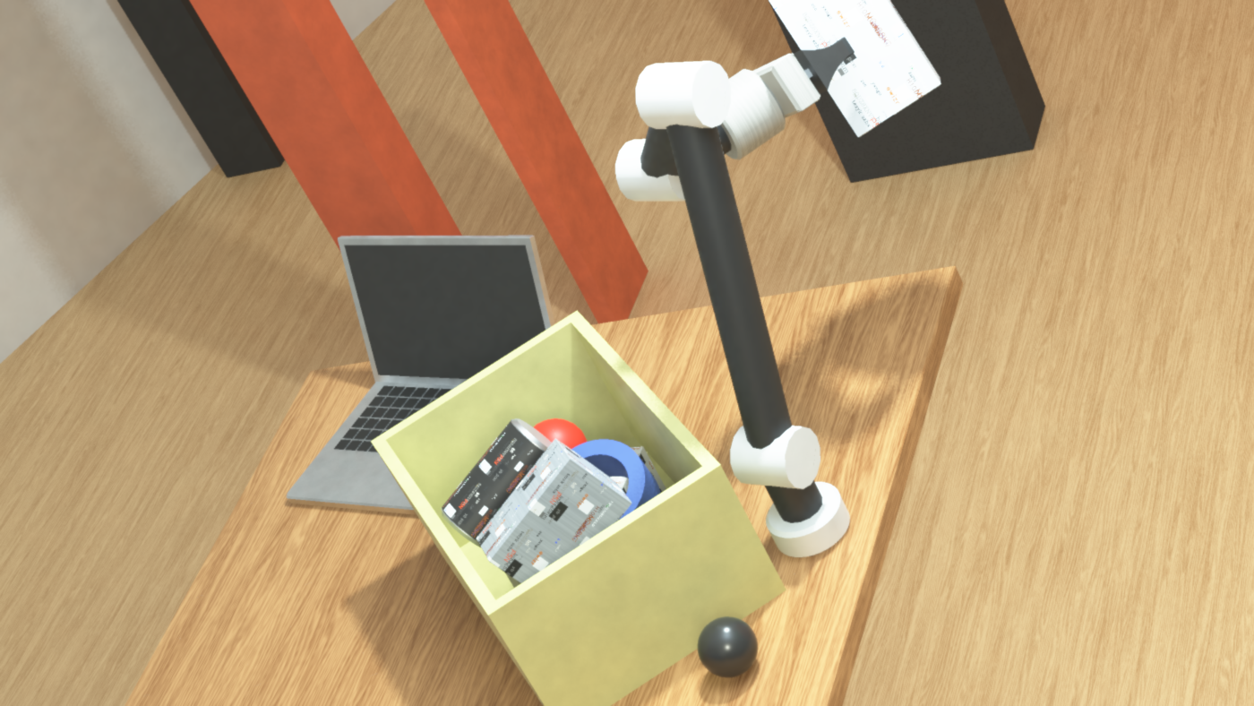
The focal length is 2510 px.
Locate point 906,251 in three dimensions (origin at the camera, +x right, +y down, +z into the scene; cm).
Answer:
(49.2, -17.9, 443.3)

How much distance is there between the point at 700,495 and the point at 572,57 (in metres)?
3.279

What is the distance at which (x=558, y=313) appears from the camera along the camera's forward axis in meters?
4.756

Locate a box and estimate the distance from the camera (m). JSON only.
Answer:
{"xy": [551, 513], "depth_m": 2.405}

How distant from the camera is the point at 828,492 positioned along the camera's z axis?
2499 mm

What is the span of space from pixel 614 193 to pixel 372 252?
206.4 cm

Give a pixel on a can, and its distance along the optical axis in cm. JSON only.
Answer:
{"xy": [493, 478], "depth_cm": 249.1}

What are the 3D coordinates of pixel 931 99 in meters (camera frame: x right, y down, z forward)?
(0.546, -0.453, 4.500)

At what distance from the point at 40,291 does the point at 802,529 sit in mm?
3485

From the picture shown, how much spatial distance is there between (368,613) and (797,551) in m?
0.516

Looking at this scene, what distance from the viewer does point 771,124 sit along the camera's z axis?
2469 millimetres

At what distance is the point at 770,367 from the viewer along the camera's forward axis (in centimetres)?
241.1

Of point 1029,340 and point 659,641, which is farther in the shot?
point 1029,340

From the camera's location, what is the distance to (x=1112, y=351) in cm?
397.8

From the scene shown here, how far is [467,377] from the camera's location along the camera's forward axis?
9.737ft

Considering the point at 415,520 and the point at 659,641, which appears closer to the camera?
the point at 659,641

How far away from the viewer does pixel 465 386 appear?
105.06 inches

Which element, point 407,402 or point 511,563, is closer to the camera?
point 511,563

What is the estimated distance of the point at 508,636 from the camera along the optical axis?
2362mm
